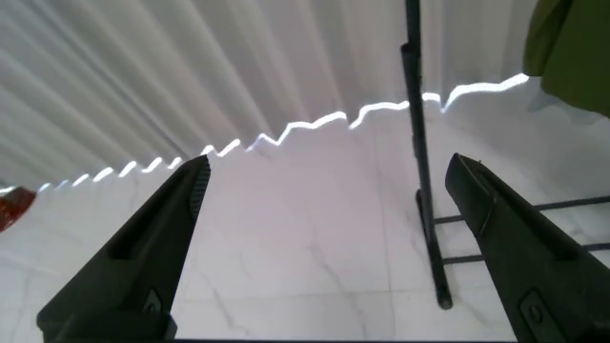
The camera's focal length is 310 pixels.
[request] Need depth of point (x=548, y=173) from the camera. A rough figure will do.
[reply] 102 cm.
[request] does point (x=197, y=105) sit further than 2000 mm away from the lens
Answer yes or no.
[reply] No.
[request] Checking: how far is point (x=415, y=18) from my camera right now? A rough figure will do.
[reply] 43 cm.
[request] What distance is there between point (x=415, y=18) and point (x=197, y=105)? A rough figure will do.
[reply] 119 cm.
